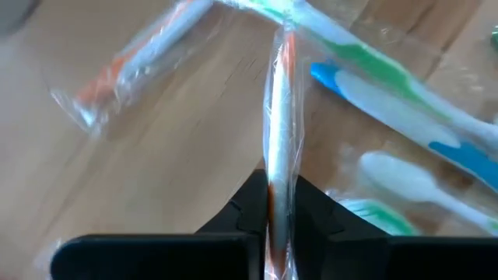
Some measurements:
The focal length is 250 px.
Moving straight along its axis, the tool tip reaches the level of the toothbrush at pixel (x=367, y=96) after 0.015 m.
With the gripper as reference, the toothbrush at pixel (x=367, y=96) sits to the right.
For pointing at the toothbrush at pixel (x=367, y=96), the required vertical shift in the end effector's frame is up.
